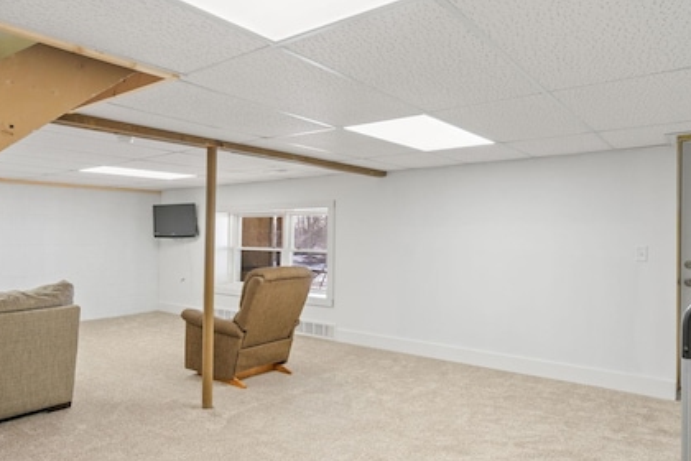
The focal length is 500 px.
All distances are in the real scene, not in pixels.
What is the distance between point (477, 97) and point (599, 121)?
3.58 ft

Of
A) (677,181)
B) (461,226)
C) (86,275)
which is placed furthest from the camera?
(86,275)

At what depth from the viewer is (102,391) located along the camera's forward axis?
12.7ft

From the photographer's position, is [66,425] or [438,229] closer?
[66,425]

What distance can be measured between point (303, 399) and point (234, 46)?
2780mm

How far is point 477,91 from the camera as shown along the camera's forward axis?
8.68 ft

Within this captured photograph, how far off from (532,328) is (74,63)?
4389 mm

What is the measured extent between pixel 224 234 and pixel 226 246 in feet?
0.59

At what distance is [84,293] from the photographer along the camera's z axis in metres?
7.19

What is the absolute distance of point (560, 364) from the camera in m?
4.71

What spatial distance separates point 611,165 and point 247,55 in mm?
3637

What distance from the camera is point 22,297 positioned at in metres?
3.25

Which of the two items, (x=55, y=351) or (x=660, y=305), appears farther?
(x=660, y=305)

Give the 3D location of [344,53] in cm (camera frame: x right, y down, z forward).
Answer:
(-1, -73, 207)

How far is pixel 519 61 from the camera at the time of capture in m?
2.22

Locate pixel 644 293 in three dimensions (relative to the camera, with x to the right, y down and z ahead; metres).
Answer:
(2.46, 0.53, 4.37)

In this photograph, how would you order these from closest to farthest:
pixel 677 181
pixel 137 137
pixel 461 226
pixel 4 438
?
pixel 4 438 < pixel 137 137 < pixel 677 181 < pixel 461 226

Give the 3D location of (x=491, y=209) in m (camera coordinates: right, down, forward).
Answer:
(1.44, -0.20, 5.17)

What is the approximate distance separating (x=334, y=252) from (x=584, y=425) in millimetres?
3419

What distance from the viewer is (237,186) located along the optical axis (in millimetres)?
7258

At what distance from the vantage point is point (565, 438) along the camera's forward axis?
129 inches

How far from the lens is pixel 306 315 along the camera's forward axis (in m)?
6.40

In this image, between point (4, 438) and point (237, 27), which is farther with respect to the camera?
point (4, 438)
